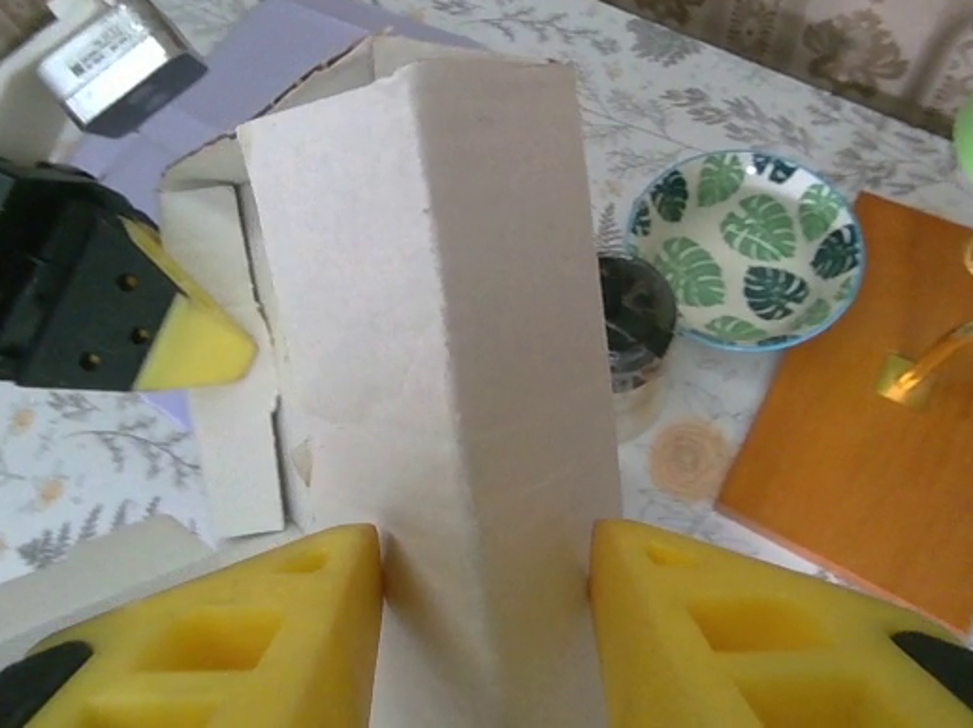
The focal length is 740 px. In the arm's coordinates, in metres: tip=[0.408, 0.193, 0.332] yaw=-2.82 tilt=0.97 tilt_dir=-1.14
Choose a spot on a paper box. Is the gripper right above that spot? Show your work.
Paper box: at (433, 277)
Where the gripper would land: (485, 555)
Gap right in the picture ~ 0.000 m
Gap up in the picture ~ 0.024 m
Picture right, in the arm's axes = (cos(yaw), sin(yaw)) = (cos(-2.82), sin(-2.82)) = (-0.949, -0.316)
Picture up, in the arm's axes = (-sin(yaw), cos(yaw)) = (0.316, -0.949)
Move = gap right * picture right + gap up * picture up = 0.000 * (-0.949, -0.316) + 0.024 * (0.316, -0.949) = (0.008, -0.023) m
Target = tip + move = (0.408, 0.193) + (0.008, -0.023) = (0.416, 0.170) m
Distance to move = sqrt(0.008**2 + (-0.023)**2) = 0.024 m
Lined up (within 0.02 m)? 0.024 >= 0.02, so no
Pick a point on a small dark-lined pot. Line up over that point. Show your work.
Small dark-lined pot: at (637, 318)
Where the gripper would land: (485, 555)
Gap right in the picture ~ 0.040 m
Gap up in the picture ~ 0.128 m
Picture right, in the arm's axes = (cos(yaw), sin(yaw)) = (cos(-2.82), sin(-2.82)) = (-0.949, -0.316)
Picture up, in the arm's axes = (-sin(yaw), cos(yaw)) = (0.316, -0.949)
Move = gap right * picture right + gap up * picture up = 0.040 * (-0.949, -0.316) + 0.128 * (0.316, -0.949) = (0.002, -0.134) m
Target = tip + move = (0.408, 0.193) + (0.002, -0.134) = (0.410, 0.059) m
Distance to move = sqrt(0.002**2 + (-0.134)**2) = 0.134 m
Lined up before moving (within 0.02 m)? 0.134 >= 0.02, so no
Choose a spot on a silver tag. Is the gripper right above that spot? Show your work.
Silver tag: at (110, 61)
Where the gripper would land: (485, 555)
Gap right in the picture ~ -0.121 m
Gap up in the picture ~ 0.157 m
Picture right, in the arm's axes = (cos(yaw), sin(yaw)) = (cos(-2.82), sin(-2.82)) = (-0.949, -0.316)
Picture up, in the arm's axes = (-sin(yaw), cos(yaw)) = (0.316, -0.949)
Move = gap right * picture right + gap up * picture up = -0.121 * (-0.949, -0.316) + 0.157 * (0.316, -0.949) = (0.164, -0.111) m
Target = tip + move = (0.408, 0.193) + (0.164, -0.111) = (0.572, 0.082) m
Distance to move = sqrt(0.164**2 + (-0.111)**2) = 0.198 m
Lined up (within 0.02 m)? 0.198 >= 0.02, so no
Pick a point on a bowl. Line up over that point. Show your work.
Bowl: at (744, 249)
Where the gripper would land: (485, 555)
Gap right in the picture ~ 0.117 m
Gap up in the picture ~ 0.215 m
Picture right, in the arm's axes = (cos(yaw), sin(yaw)) = (cos(-2.82), sin(-2.82)) = (-0.949, -0.316)
Picture up, in the arm's axes = (-sin(yaw), cos(yaw)) = (0.316, -0.949)
Move = gap right * picture right + gap up * picture up = 0.117 * (-0.949, -0.316) + 0.215 * (0.316, -0.949) = (-0.043, -0.241) m
Target = tip + move = (0.408, 0.193) + (-0.043, -0.241) = (0.365, -0.048) m
Distance to move = sqrt((-0.043)**2 + (-0.241)**2) = 0.245 m
Lined up before moving (within 0.02 m)? 0.245 >= 0.02, so no
